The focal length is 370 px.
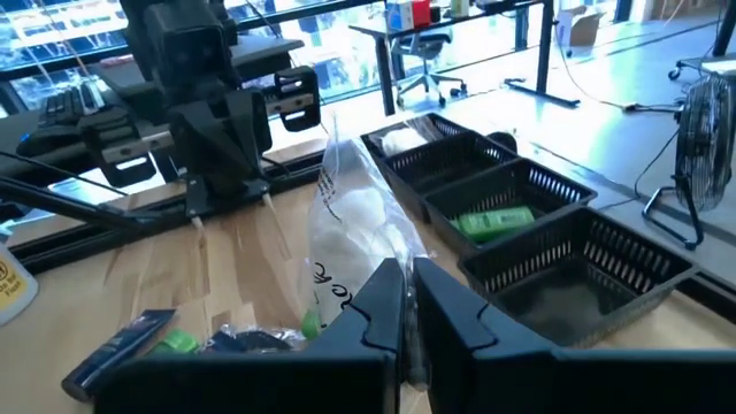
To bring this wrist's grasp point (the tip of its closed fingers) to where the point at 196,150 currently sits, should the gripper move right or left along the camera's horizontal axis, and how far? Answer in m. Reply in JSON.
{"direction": "left", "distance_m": 0.150}

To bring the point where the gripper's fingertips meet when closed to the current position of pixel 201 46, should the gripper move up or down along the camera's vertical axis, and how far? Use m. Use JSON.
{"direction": "up", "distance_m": 0.141}

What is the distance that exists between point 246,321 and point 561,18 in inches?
180.29

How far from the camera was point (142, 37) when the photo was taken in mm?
320

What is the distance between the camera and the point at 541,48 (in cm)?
293.0

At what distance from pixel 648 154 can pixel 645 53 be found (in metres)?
2.22

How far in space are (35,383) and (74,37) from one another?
3.26 metres

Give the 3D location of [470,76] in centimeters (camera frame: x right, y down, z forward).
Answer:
(93.8, -128.8, 368.3)

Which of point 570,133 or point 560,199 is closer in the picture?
point 560,199

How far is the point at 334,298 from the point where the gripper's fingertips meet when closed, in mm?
29

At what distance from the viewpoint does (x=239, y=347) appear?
1.102 ft

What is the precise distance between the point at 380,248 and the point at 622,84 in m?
3.66

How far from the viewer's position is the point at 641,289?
335mm

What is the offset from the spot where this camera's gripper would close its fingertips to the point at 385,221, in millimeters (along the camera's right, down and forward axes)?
(-7, -14, 9)

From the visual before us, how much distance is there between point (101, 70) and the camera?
3.349ft

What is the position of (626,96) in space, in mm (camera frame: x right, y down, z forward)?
(1902, -844, 2820)

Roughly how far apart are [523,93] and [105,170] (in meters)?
3.40

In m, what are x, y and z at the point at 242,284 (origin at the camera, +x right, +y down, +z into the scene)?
(-0.154, 0.089, 0.430)

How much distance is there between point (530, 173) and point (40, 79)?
347.8 cm

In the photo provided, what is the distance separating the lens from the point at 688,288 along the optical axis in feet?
1.07

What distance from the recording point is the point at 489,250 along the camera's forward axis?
0.34 meters

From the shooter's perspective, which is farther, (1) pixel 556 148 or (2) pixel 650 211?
(1) pixel 556 148

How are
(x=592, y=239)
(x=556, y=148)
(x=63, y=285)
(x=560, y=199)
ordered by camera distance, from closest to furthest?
1. (x=592, y=239)
2. (x=560, y=199)
3. (x=63, y=285)
4. (x=556, y=148)

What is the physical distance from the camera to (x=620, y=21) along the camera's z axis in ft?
14.97

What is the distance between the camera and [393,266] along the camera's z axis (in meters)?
0.10

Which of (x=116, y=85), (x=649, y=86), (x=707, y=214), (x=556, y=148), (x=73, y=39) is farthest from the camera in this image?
(x=649, y=86)

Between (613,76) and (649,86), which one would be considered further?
(613,76)
